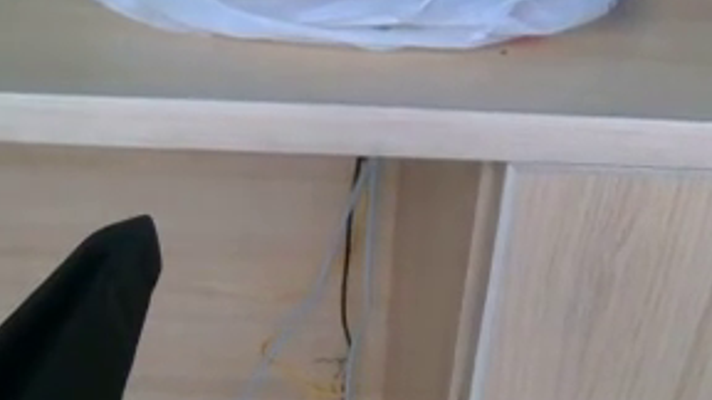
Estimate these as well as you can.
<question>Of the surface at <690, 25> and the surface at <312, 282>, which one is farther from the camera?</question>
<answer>the surface at <312, 282></answer>
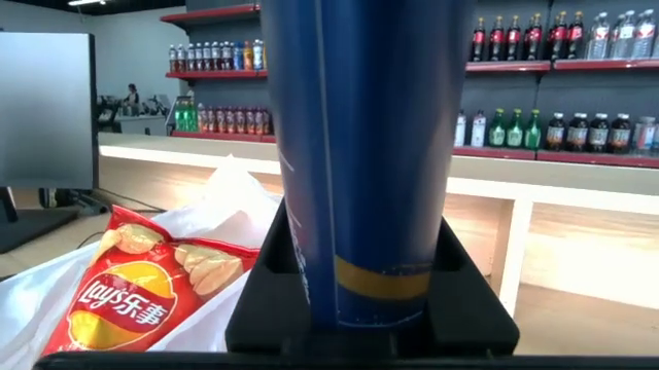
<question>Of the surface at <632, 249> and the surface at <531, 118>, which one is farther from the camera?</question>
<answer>the surface at <531, 118></answer>
